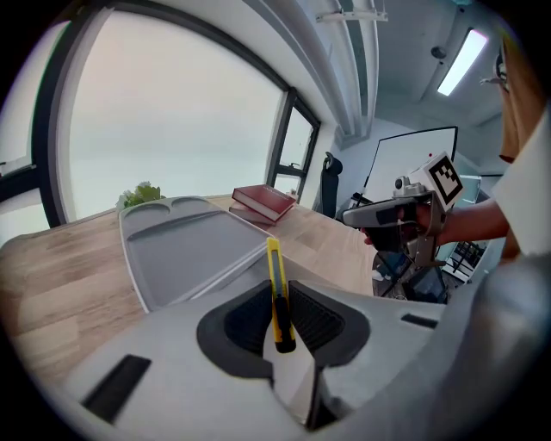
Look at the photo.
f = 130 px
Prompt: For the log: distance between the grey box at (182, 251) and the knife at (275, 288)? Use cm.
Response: ~13.1 cm

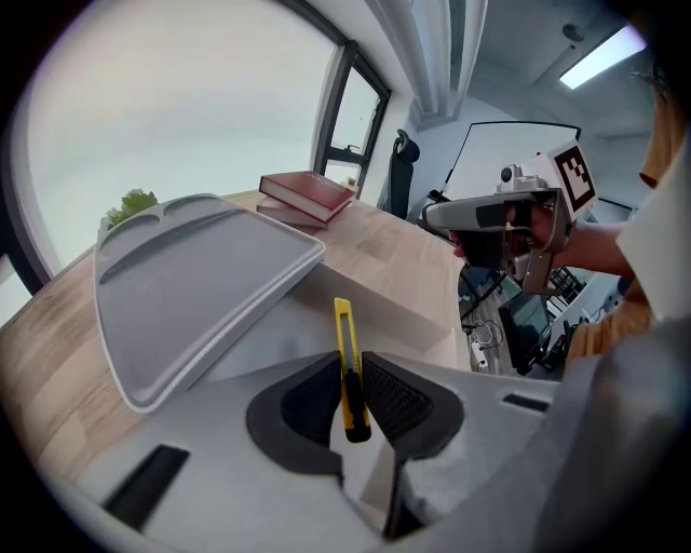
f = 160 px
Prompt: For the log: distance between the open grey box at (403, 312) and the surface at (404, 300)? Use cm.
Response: ~10.5 cm

